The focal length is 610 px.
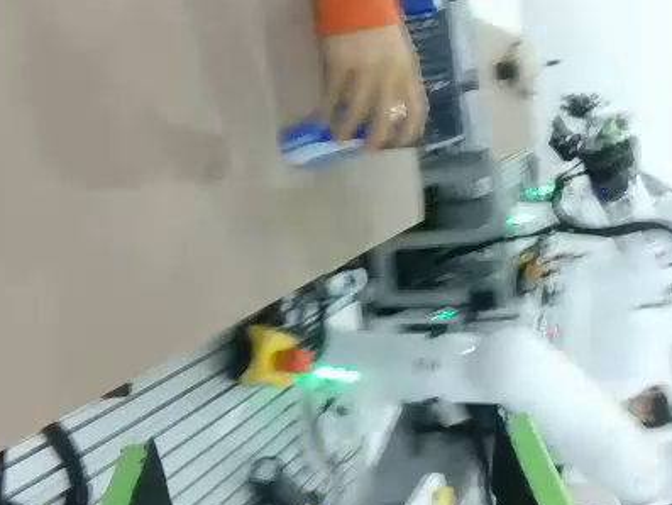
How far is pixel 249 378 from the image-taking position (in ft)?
2.695

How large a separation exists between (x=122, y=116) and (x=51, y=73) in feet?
0.266

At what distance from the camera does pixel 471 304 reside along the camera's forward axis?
9.292 feet

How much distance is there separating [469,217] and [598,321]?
1025 millimetres

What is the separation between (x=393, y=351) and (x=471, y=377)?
13.9 cm

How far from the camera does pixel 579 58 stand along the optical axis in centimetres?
379.9

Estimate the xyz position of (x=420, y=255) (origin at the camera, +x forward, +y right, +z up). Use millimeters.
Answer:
(2930, 406, -12)

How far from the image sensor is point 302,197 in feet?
2.513

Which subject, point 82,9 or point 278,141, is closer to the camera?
point 82,9

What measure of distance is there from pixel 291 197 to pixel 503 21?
2.399m

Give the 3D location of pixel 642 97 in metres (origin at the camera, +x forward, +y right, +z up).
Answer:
(3.651, 2.037, 1.018)

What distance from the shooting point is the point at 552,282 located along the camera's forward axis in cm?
322.2

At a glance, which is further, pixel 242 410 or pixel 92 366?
pixel 242 410

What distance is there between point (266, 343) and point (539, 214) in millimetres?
2437

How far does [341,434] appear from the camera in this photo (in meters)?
1.032

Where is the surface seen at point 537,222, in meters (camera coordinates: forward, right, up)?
(2.915, 0.990, 0.145)

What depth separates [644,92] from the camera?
3.641 metres

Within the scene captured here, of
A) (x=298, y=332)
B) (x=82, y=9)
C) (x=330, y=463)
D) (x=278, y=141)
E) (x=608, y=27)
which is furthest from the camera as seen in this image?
(x=608, y=27)

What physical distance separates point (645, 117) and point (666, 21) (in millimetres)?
674

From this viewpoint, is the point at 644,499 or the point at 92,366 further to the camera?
the point at 644,499

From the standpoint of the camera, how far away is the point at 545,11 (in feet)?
12.567

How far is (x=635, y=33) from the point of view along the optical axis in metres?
3.588

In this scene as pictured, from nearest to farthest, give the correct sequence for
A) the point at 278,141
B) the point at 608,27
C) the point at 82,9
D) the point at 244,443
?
1. the point at 82,9
2. the point at 278,141
3. the point at 244,443
4. the point at 608,27
